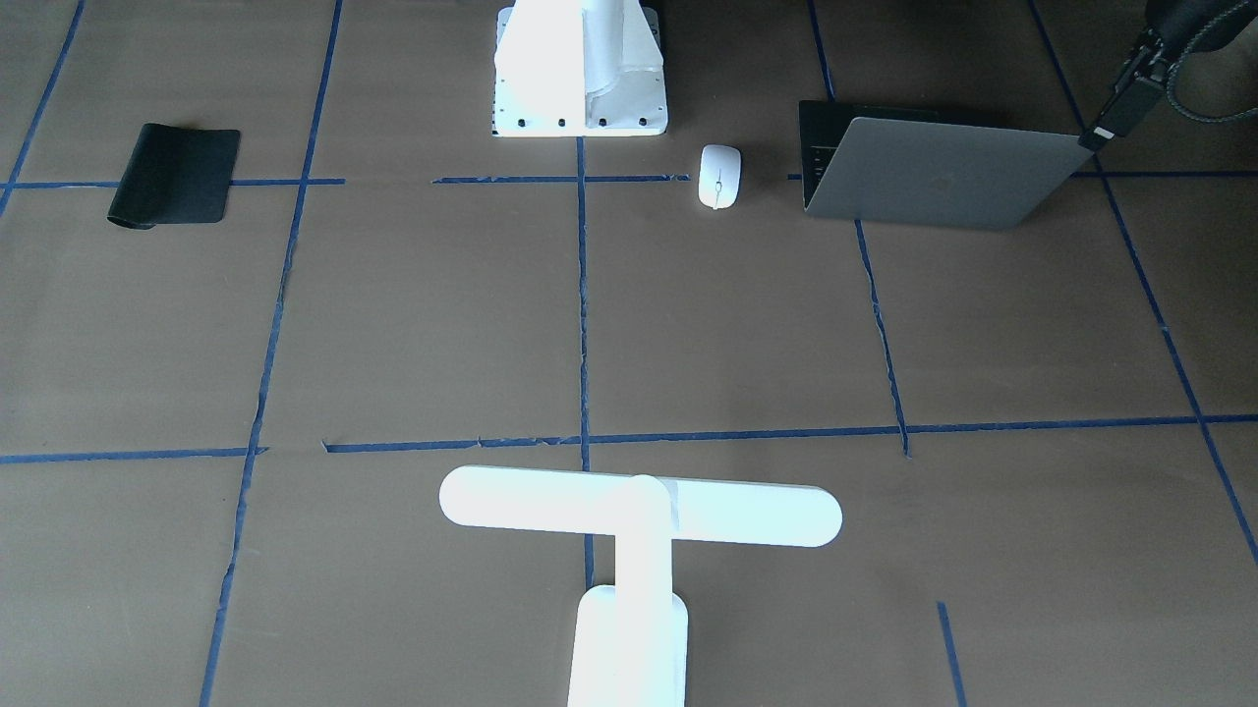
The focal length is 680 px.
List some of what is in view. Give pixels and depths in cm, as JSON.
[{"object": "white computer mouse", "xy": [718, 187], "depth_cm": 97.3}, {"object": "black mouse pad", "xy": [207, 156], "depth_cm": 98.3}, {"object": "white desk lamp", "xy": [631, 636], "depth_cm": 42.5}]
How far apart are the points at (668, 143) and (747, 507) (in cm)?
70.7
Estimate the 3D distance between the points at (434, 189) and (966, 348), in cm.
77.2
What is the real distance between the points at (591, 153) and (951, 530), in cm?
70.9
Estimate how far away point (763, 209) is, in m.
0.989
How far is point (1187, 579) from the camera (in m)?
0.794
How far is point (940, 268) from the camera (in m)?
0.962
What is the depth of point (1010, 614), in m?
0.777
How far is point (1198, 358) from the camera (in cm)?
92.0
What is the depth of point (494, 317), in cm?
89.9
